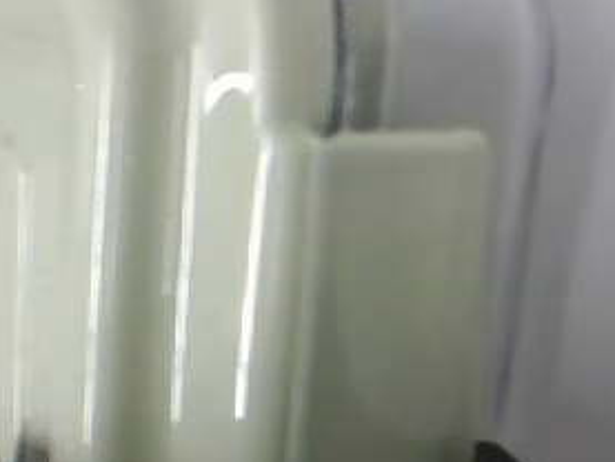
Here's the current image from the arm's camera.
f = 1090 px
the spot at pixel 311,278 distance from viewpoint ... 9 cm
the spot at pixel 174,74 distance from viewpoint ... 9 cm
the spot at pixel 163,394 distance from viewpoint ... 9 cm
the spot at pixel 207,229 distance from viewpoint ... 9 cm
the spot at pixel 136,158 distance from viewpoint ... 9 cm
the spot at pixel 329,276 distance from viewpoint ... 9 cm
